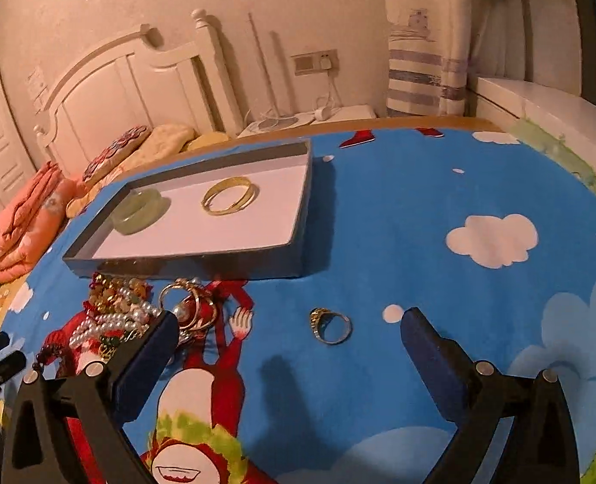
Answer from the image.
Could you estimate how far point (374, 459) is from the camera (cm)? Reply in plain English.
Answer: The distance from the camera to point (374, 459) is 9.1 centimeters.
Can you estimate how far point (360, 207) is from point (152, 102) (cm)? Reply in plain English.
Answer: A string stretched from point (152, 102) to point (360, 207) would measure 121.5 centimeters.
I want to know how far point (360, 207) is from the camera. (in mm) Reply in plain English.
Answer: From the lens, point (360, 207) is about 229 millimeters away.
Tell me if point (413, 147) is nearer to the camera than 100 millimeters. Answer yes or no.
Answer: no
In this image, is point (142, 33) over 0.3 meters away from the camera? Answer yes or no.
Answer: yes
